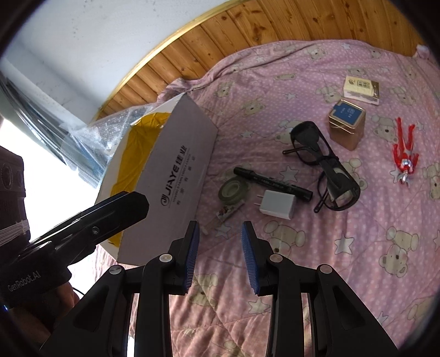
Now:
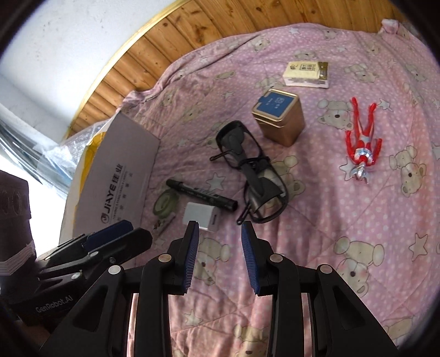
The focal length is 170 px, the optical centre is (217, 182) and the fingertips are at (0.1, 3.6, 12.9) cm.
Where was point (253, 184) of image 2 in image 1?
[332, 178]
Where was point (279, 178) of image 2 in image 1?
[349, 175]
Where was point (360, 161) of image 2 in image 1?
[404, 169]
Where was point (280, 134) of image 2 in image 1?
[348, 139]
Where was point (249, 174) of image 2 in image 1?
[328, 169]
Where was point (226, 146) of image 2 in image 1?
[302, 142]
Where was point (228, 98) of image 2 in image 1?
[292, 100]
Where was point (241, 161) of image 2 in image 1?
[320, 157]
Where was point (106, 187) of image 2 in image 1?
[169, 168]
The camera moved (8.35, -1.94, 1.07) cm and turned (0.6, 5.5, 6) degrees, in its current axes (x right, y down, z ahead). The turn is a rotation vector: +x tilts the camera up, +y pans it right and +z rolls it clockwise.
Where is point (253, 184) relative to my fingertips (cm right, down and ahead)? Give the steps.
In image 1: (332, 178)
Lens distortion: too large to triangulate
Depth ≈ 17.3 cm
Right of the camera = (x - centre x) * depth / focal length = (253 - 217) * 17.3 / 170 = 3.7 cm
Down from the camera = (y - centre y) * depth / focal length = (184 - 182) * 17.3 / 170 = 0.2 cm
Offset = (right, down, depth) - fingertips = (3.7, 0.2, 17.3) - (0.1, 3.6, 12.9) = (3.6, -3.4, 4.4) cm
Is that point where the fingertips would close? no
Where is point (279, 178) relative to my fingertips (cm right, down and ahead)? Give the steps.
In image 1: (349, 175)
Lens distortion: too large to triangulate
Depth ≈ 17.5 cm
Right of the camera ≈ 6.6 cm
Down from the camera ≈ -0.4 cm
Offset = (right, down, depth) - fingertips = (6.6, -0.4, 17.5) - (0.1, 3.6, 12.9) = (6.5, -4.0, 4.6) cm
Is that point where the fingertips would close? no
